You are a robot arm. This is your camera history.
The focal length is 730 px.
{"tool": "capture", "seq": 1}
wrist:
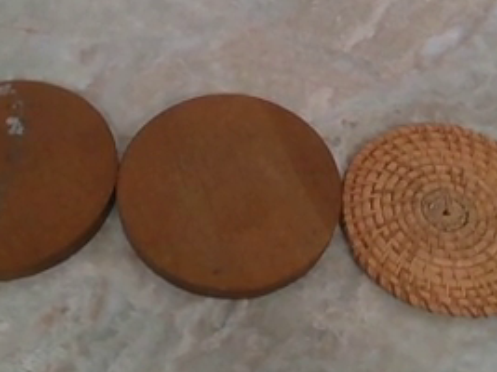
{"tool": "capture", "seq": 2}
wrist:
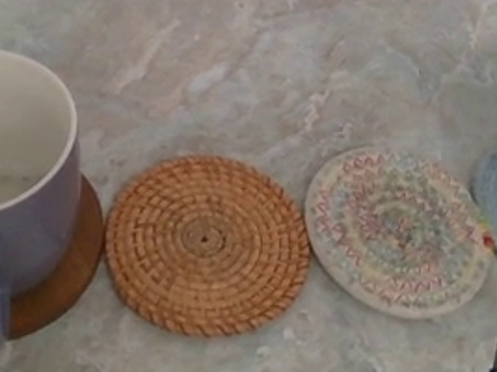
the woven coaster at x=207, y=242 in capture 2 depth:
382 millimeters.
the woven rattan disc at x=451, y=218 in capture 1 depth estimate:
355 millimeters.
